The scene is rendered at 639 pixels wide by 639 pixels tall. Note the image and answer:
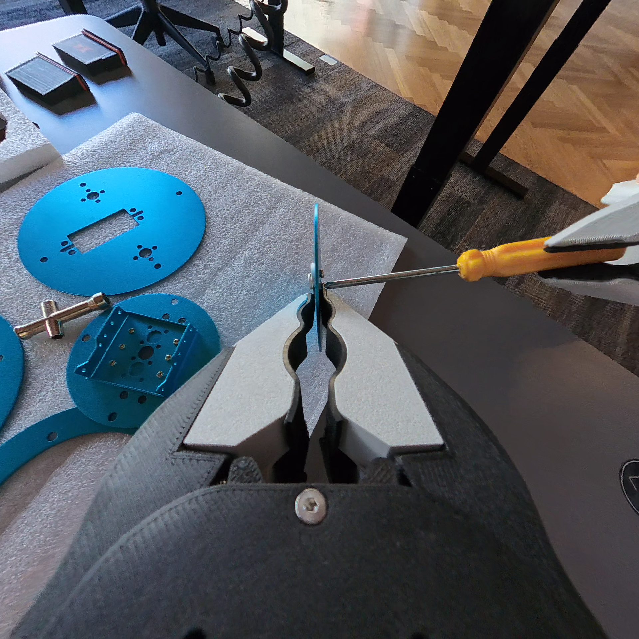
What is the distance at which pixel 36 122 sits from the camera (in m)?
0.24

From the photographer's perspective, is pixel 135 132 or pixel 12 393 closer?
pixel 12 393

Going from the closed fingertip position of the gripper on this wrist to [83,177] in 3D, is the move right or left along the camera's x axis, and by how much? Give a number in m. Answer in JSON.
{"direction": "left", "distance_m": 0.184}

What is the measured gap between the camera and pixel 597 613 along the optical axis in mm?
136

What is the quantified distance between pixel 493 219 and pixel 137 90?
148.6 cm

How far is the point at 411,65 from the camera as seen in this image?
1.86m

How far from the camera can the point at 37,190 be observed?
0.20m

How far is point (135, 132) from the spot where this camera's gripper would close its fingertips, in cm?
23.9

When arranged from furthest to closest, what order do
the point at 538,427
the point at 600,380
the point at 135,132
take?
the point at 135,132, the point at 600,380, the point at 538,427

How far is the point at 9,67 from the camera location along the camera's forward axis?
0.26 metres

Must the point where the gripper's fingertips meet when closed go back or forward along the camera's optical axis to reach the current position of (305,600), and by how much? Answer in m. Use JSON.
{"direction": "back", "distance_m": 0.113}

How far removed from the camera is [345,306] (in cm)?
11.9

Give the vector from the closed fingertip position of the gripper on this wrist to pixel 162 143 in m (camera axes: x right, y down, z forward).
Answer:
(-0.139, -0.141, 0.085)

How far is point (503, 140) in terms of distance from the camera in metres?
1.28

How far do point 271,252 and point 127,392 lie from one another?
12.7cm

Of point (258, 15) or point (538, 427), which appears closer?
point (538, 427)

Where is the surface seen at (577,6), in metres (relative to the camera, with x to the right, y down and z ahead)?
(2.617, -3.181, 2.722)

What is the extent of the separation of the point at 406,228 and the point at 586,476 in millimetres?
209

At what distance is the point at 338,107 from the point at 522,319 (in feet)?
5.92

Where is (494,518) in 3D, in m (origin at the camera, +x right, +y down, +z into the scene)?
(0.034, 0.038, 0.052)

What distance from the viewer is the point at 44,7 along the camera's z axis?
158.4 centimetres

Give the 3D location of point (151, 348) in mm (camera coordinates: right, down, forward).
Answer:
(-100, 17, 159)

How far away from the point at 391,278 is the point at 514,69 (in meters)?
0.51

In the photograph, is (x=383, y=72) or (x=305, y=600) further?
(x=383, y=72)

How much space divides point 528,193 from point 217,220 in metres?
1.80

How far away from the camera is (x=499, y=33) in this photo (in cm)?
38.2

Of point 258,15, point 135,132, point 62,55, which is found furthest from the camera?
point 258,15
